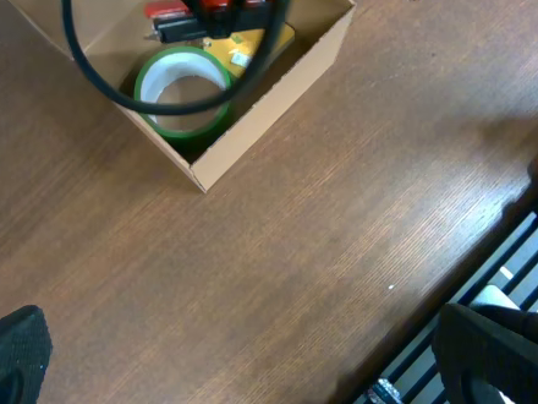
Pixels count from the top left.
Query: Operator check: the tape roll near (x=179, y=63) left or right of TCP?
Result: Left
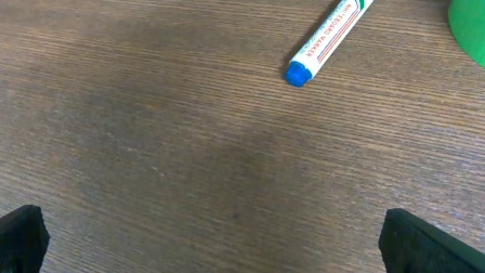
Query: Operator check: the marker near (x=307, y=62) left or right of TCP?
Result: Right
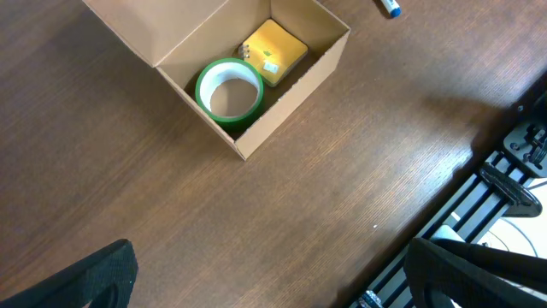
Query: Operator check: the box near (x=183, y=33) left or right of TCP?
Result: Left
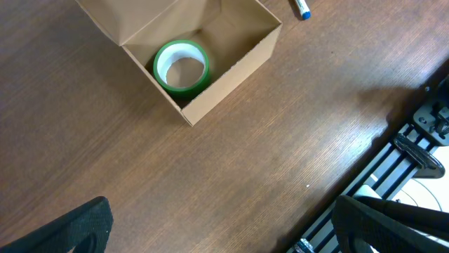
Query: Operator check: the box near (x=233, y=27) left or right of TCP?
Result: Right
